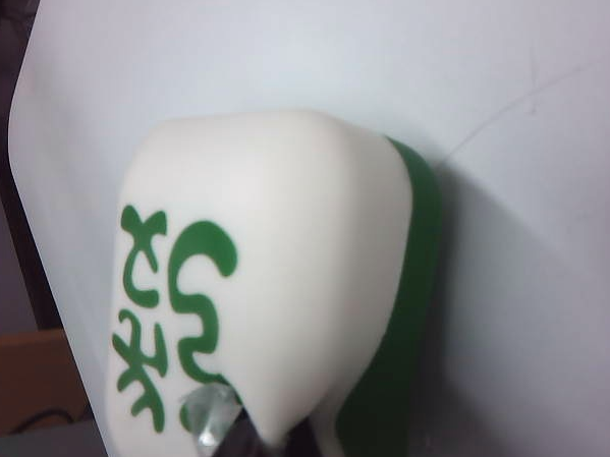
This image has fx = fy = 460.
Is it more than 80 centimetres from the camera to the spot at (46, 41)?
No
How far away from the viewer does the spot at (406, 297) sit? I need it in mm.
111 millimetres
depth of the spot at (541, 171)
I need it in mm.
114 millimetres
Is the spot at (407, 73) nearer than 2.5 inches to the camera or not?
No
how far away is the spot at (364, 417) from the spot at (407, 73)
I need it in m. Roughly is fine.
0.10 metres
